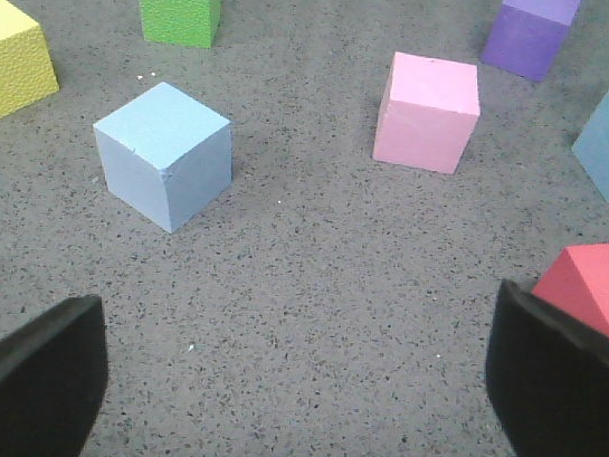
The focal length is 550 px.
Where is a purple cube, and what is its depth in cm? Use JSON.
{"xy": [535, 17], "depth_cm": 47.2}
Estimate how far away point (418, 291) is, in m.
0.347
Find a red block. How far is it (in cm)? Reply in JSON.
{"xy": [600, 283], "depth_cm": 29.0}
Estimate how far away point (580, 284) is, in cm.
29.4
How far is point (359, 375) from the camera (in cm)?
30.7
